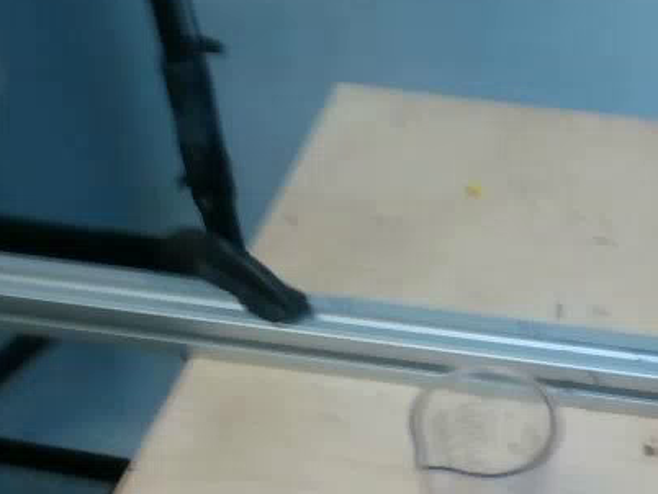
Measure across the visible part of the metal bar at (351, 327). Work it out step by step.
Actual size ≈ 3.7 cm
Endpoints: (345, 371), (355, 300)
Apparent size = sqrt((355 - 345)^2 + (371 - 300)^2) = 72 px
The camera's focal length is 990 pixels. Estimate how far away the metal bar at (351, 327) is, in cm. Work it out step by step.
Distance = focal length * actual size / apparent size = 990 * 3.7 / 72 = 50.9 cm
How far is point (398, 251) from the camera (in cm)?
58.6
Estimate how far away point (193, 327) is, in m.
0.509
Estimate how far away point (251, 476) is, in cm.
46.9
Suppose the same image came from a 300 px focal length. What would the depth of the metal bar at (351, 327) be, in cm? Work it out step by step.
Distance = focal length * actual size / apparent size = 300 * 3.7 / 72 = 15.4 cm
